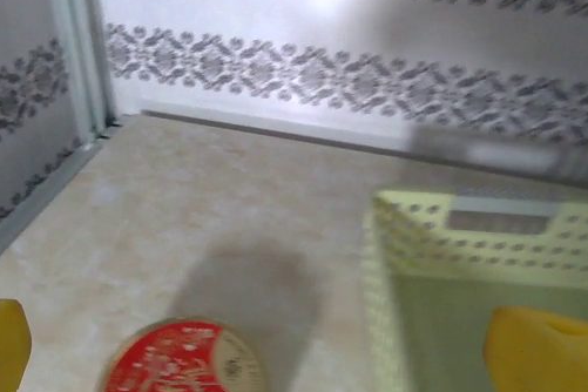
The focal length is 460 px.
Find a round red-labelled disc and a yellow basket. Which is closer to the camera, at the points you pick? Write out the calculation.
Round red-labelled disc: pixel (184, 385), depth: about 26.2 cm
Yellow basket: pixel (495, 274), depth: about 37.8 cm
Comparison: 26.2 < 37.8
Answer: round red-labelled disc
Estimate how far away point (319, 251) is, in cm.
40.2
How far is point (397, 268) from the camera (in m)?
0.381
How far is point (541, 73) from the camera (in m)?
0.461
